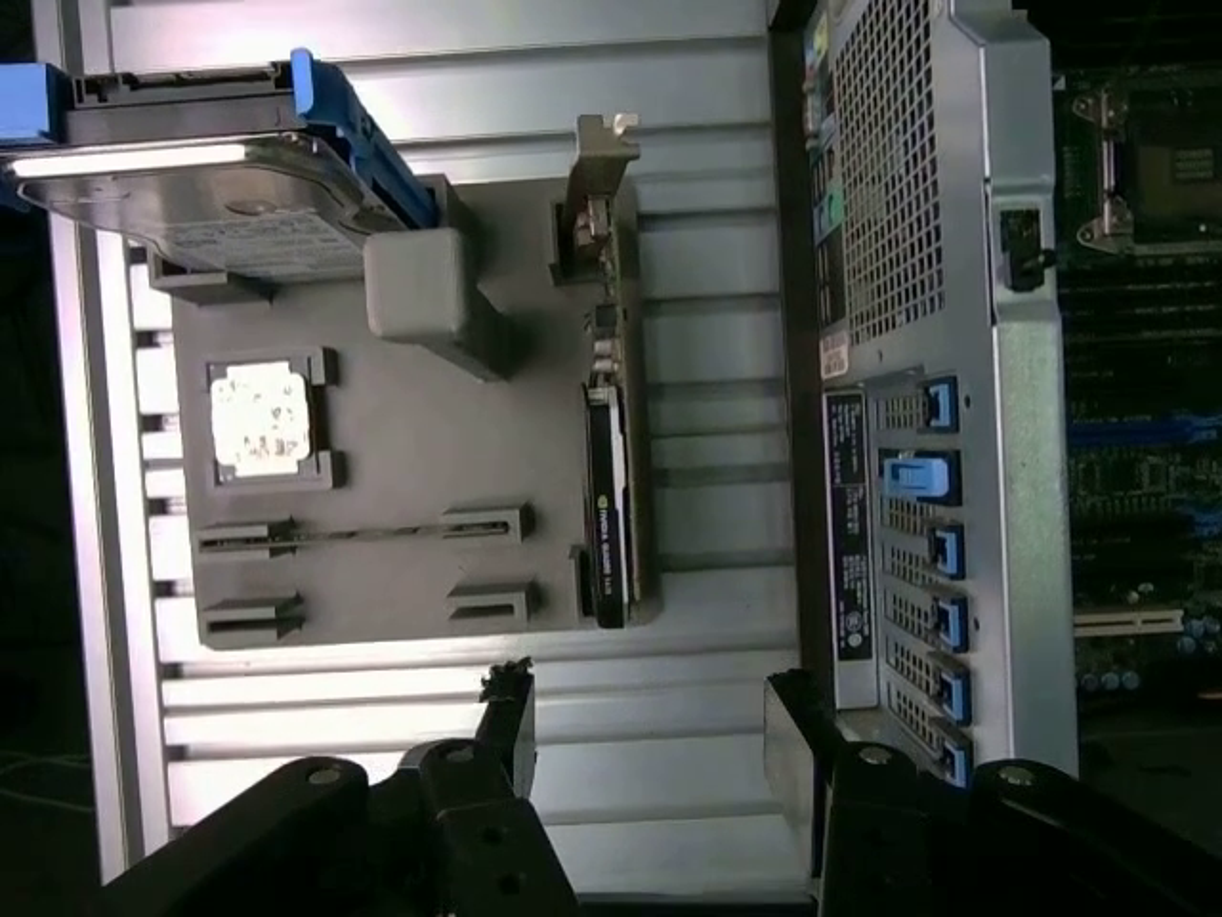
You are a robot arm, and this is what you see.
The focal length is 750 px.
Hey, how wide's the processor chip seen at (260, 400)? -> I'd say 44 millimetres.
